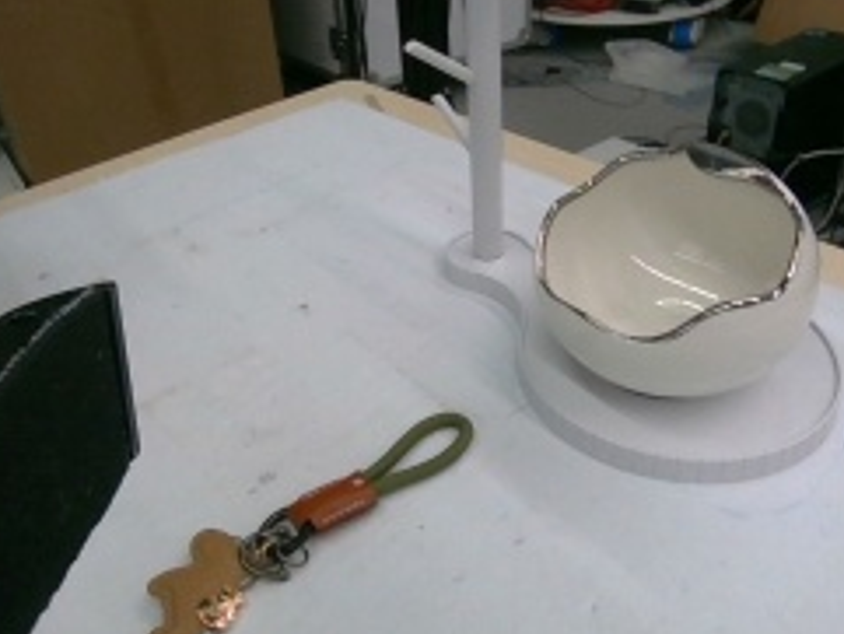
Before I do anything, I need to know how wide the bowl is. Tell me briefly.
Answer: Somewhere near 0.128 m.
What's the depth to the keychain? Tell me briefly.
Answer: About 0.320 m.
Between the bowl seen at x=674, y=253 and the keychain seen at x=201, y=586, what's the distance? Tell me briefly.
Answer: Roughly 0.292 m in a straight line.
